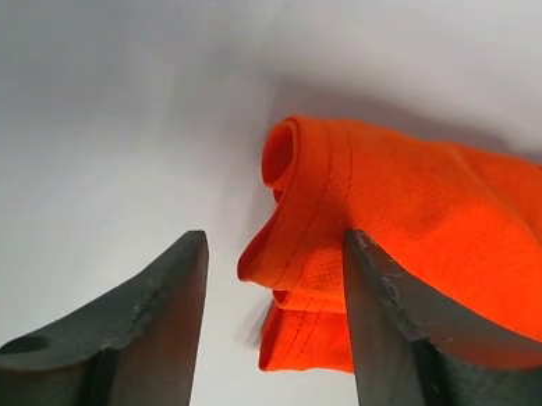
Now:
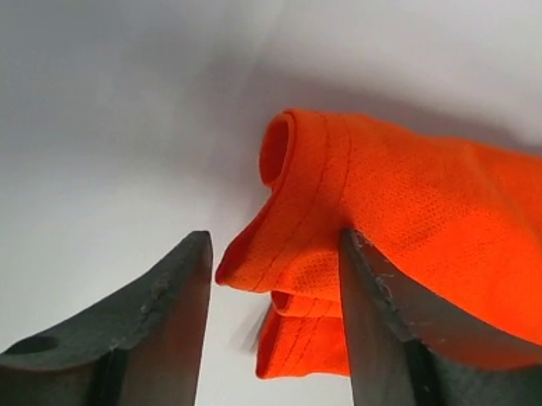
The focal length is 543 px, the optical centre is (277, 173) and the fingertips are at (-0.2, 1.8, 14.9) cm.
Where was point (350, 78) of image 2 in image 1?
[346, 82]
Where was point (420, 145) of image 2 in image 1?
[417, 150]
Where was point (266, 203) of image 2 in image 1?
[277, 206]
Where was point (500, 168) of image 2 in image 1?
[496, 173]
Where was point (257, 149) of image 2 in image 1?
[258, 150]
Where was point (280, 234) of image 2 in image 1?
[291, 235]
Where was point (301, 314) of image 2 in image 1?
[301, 308]
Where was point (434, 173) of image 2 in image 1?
[431, 176]
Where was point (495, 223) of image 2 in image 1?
[491, 224]
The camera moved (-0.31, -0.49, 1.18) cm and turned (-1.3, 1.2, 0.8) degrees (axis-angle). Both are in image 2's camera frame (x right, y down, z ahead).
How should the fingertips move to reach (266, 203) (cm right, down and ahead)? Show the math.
Same point in image 1: (277, 206)
Lens distortion: small
Corrected for the turn = (277, 206) rotated by (1.3, -1.2, -0.8) degrees = (266, 194)
Shift in y = 194 - 203 = -9 px, too small to triangulate
Depth by eye ≈ 15.1 cm
Right of the camera = (x - centre x) · depth / focal length = (266 - 277) · 15.1 / 543 = -0.3 cm
Down from the camera = (y - centre y) · depth / focal length = (203 - 173) · 15.1 / 543 = 0.8 cm
From the fingertips = (right, down, depth) - fingertips = (-0.3, 0.8, 15.1) - (-0.2, 1.8, 14.9) = (-0.1, -1.0, 0.2) cm
Is that point where the fingertips would close? maybe
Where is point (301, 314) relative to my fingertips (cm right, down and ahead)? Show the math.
Same point in image 1: (301, 308)
Lens distortion: small
Corrected for the turn = (301, 308) rotated by (1.3, -1.2, -0.8) degrees = (291, 295)
Shift in y = 295 - 314 = -19 px
Pixels from centre = 295 - 173 = 122 px
Depth = (focal length · move down - pixels from centre · move ahead) / shift = (543 · (-0.49) - 122 · 1.18) / (-19) = (-266.07 - 143.96) / (-19) = -410.03 / (-19) = 21.6 cm
Right of the camera = (x - centre x) · depth / focal length = (301 - 277) · 21.6 / 543 = 1.0 cm
Down from the camera = (y - centre y) · depth / focal length = (314 - 173) · 21.6 / 543 = 5.6 cm
From the fingertips = (right, down, depth) - fingertips = (1.0, 5.6, 21.6) - (-0.2, 1.8, 14.9) = (1.2, 3.8, 6.7) cm
Is that point where the fingertips would close? no
